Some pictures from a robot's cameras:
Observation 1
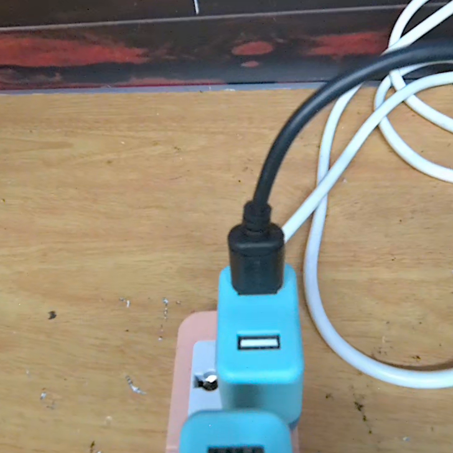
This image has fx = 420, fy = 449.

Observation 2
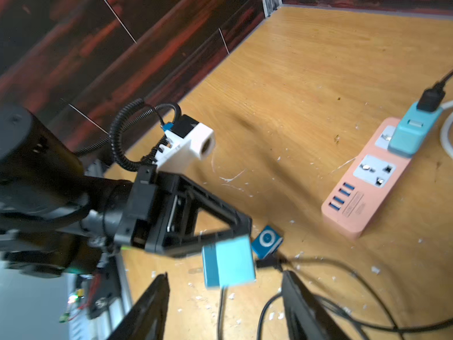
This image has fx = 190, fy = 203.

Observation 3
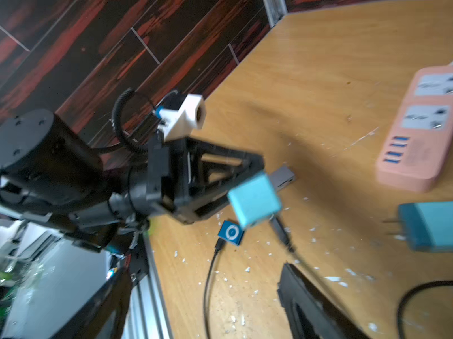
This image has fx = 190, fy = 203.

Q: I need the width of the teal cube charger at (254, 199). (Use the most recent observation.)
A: 3.5 cm.
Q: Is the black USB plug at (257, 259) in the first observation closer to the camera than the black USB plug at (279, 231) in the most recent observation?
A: Yep.
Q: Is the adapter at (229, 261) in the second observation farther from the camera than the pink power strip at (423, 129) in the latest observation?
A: Nope.
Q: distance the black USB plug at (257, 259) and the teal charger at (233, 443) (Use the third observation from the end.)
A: 4.7 cm.
